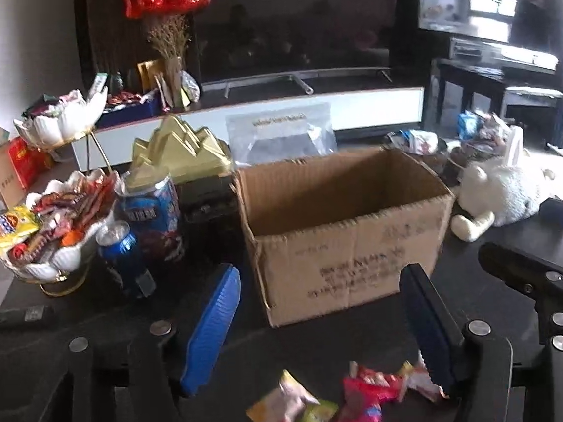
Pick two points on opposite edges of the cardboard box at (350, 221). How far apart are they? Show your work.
True size ≈ 20.3 cm
Edge pixels: (333, 155), (370, 300)
Size in the image = √((370 − 333)² + (300 − 155)²) = 150 px
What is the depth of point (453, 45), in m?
1.343
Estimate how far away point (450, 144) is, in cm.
76.8
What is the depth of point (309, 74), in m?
1.678
